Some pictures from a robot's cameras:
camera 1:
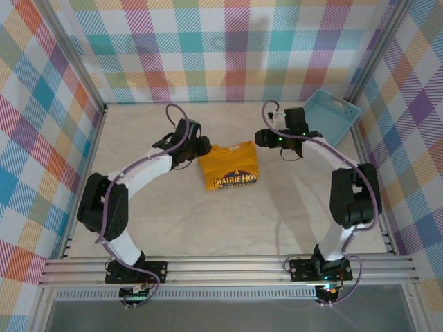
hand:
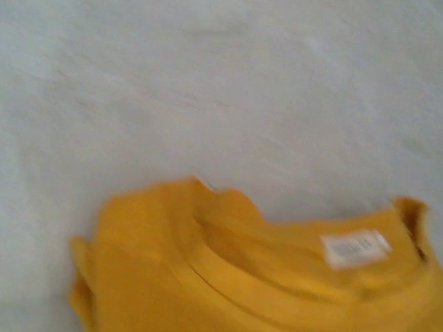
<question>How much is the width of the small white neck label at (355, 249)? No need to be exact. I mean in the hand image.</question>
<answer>roughly 0.02m</answer>
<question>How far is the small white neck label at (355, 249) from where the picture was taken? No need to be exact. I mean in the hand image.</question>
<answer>roughly 0.21m</answer>
